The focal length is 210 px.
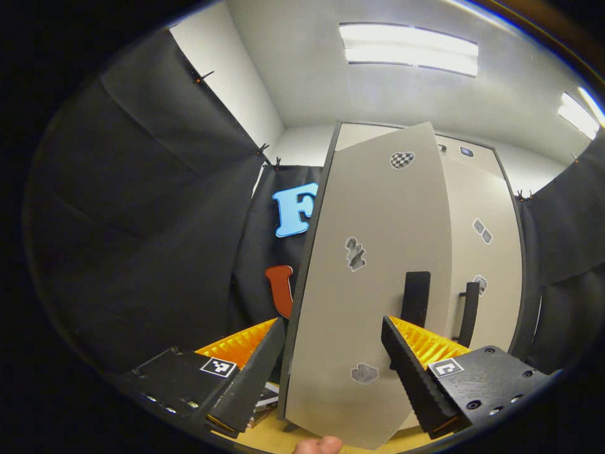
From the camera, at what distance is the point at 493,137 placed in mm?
1300

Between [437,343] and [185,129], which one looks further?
[185,129]

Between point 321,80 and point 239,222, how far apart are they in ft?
5.231

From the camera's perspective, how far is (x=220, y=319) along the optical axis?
0.842 metres

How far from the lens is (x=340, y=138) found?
0.486 metres

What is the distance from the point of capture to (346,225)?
1.191 ft

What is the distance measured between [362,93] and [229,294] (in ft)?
6.835

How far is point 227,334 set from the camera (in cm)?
84.8

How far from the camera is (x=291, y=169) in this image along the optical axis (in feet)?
4.324

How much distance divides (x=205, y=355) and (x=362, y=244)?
29.4cm

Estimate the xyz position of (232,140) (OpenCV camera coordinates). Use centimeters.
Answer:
(-37.4, -48.9, 91.4)

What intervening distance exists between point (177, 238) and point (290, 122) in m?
2.029

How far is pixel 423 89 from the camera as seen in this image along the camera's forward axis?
3.847 feet

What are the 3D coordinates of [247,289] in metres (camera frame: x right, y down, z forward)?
(-0.289, 0.347, 0.962)

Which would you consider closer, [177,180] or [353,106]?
[177,180]

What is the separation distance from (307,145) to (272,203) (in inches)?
43.79

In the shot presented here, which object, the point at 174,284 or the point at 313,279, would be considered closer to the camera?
the point at 313,279

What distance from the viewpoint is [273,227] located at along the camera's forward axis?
1.137m

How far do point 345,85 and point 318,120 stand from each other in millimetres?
630

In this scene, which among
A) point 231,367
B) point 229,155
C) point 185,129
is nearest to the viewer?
point 231,367

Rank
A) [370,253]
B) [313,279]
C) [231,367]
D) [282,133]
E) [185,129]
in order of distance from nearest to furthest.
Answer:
[231,367] → [370,253] → [313,279] → [185,129] → [282,133]

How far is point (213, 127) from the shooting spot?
74.7cm

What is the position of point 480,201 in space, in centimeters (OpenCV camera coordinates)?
(37.5, -6.7, 31.0)
